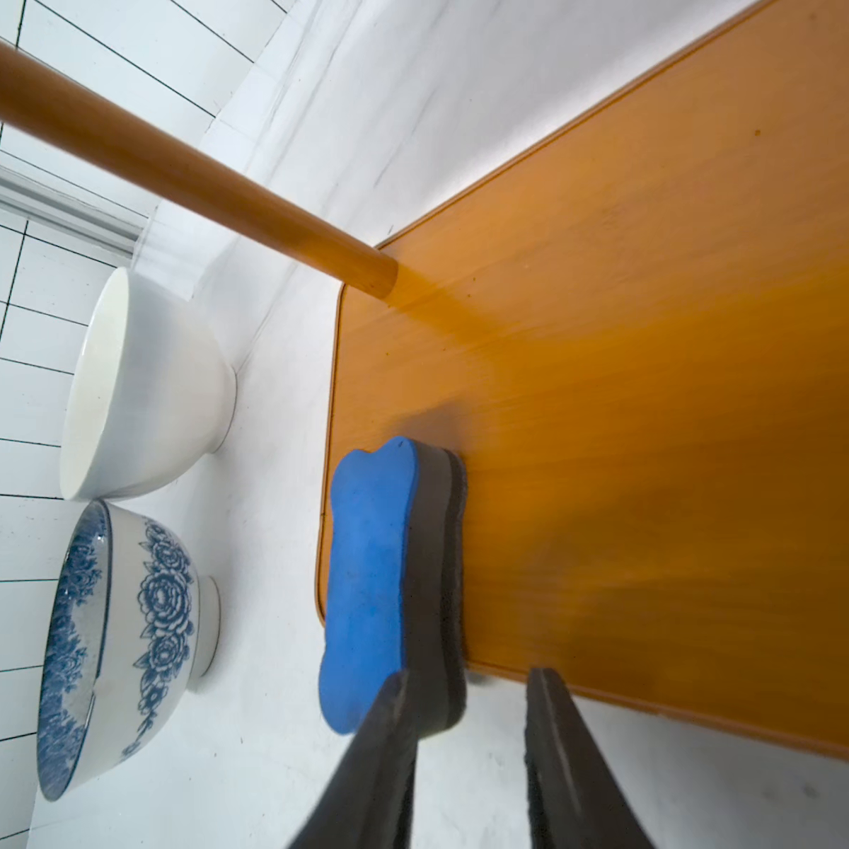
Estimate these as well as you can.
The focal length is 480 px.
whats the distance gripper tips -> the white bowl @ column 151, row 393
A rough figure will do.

22 cm.

